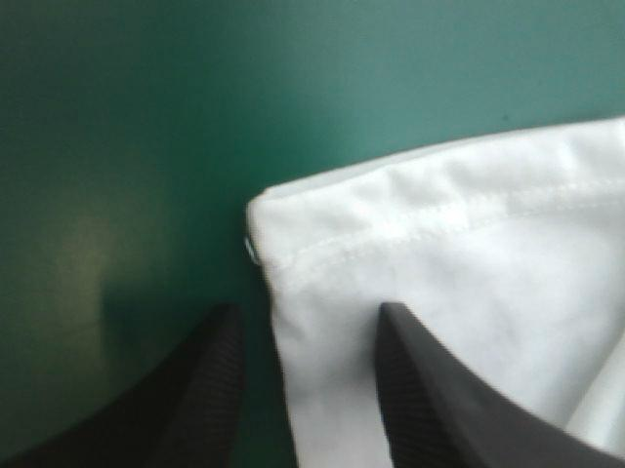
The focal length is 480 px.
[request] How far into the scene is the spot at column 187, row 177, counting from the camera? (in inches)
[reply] 4.8
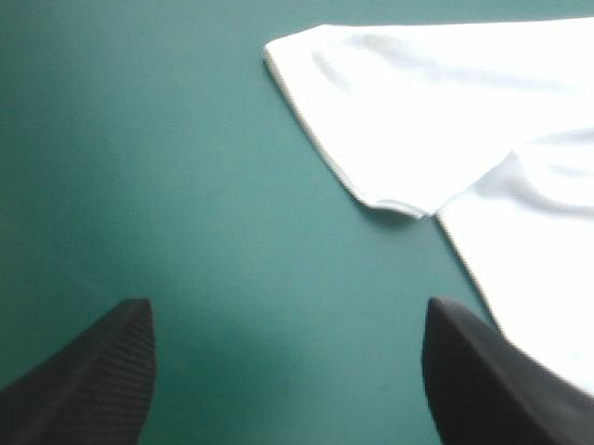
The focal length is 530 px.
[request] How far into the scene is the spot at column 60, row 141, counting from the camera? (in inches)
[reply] 12.5
